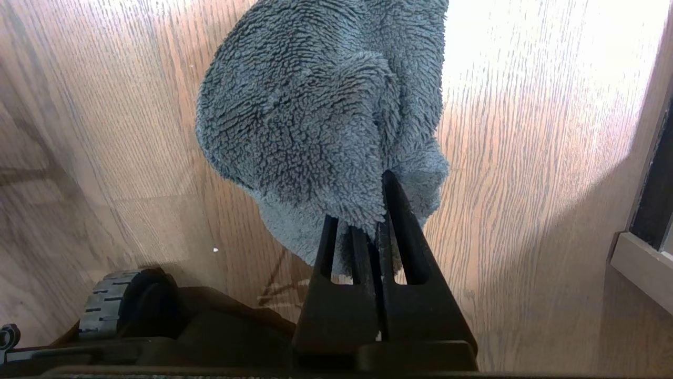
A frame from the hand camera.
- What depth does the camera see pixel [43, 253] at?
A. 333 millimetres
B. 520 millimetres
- B. 520 millimetres
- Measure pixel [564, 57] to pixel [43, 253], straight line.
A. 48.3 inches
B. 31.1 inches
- B. 31.1 inches
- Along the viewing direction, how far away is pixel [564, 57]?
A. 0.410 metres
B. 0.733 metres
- A. 0.410 metres
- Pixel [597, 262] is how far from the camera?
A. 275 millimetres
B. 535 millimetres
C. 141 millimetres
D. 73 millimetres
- B. 535 millimetres
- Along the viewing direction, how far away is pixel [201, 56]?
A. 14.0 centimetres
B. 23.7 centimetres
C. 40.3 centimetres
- C. 40.3 centimetres
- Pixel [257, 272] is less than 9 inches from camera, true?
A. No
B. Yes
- A. No
